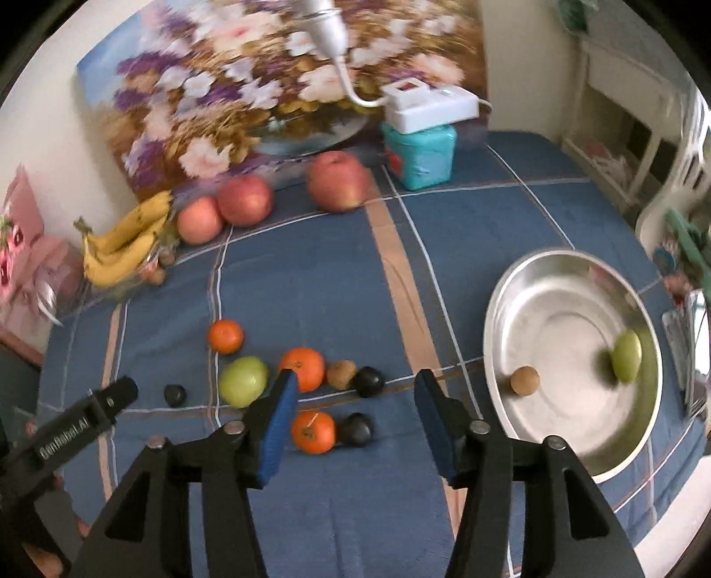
Straight-line distance, the steel bowl at x=502, y=311 to the blue checked tablecloth at x=320, y=285 in cm? No need to be exact.
The blue checked tablecloth at x=320, y=285 lies at a distance from the steel bowl at x=502, y=311 of about 18 cm.
The brown kiwi-like fruit at x=341, y=374 — depth in cm? No need to be exact.
The brown kiwi-like fruit at x=341, y=374 appears at a camera distance of 22 cm.
From the camera, how far is the teal box at x=420, y=154 in cm? No need to be exact.
The teal box at x=420, y=154 appears at a camera distance of 29 cm.
From the camera, how far is the blue checked tablecloth at x=320, y=285 in cm? No need to be exact.
The camera sees the blue checked tablecloth at x=320, y=285 at a depth of 28 cm.
I want to know how far the steel bowl at x=502, y=311 is from the camera. [cm] No need to be exact.
Along the camera's viewing axis, the steel bowl at x=502, y=311 is 22 cm out.
